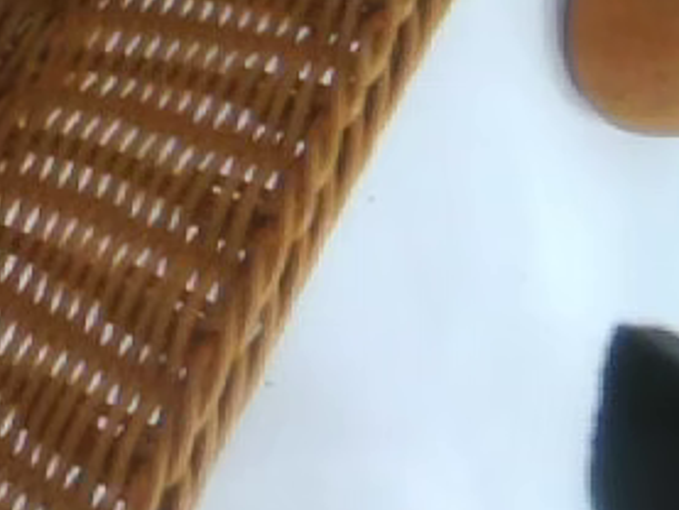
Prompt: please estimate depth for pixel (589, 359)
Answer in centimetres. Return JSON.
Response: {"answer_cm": 50.6}

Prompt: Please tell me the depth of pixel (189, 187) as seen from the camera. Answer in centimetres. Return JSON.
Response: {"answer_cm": 24.6}

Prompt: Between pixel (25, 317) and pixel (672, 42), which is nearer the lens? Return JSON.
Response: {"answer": "pixel (25, 317)"}

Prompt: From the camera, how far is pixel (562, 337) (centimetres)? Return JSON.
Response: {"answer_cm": 49.0}

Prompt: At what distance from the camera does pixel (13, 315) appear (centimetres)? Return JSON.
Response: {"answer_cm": 25.4}

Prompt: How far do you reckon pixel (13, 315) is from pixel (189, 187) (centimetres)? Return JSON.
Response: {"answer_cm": 4.6}

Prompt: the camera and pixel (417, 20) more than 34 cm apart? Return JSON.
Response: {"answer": false}

